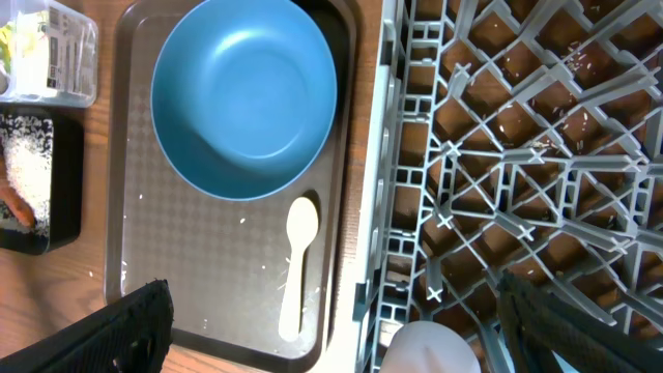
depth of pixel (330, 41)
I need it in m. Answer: Estimated at 0.344 m.
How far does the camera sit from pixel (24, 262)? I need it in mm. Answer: Roughly 490 mm from the viewpoint.
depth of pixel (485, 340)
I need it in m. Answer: Its depth is about 0.288 m.
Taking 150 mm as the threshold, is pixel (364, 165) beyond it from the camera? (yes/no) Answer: Yes
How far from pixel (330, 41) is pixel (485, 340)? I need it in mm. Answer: approx 315 mm
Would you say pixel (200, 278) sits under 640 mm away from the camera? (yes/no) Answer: Yes
